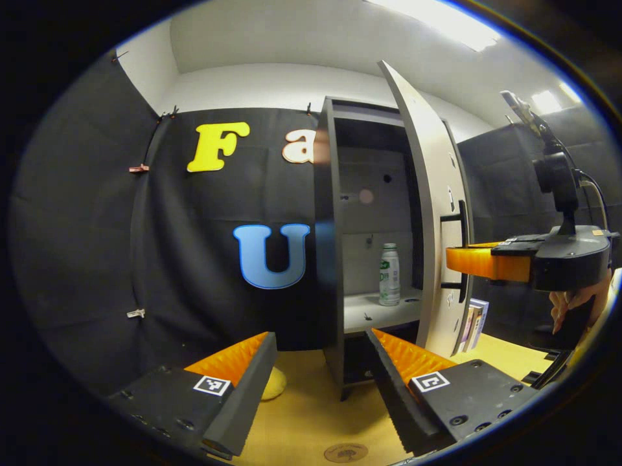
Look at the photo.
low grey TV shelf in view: N
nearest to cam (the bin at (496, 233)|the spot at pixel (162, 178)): Not found
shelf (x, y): (378, 309)
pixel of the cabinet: (356, 214)
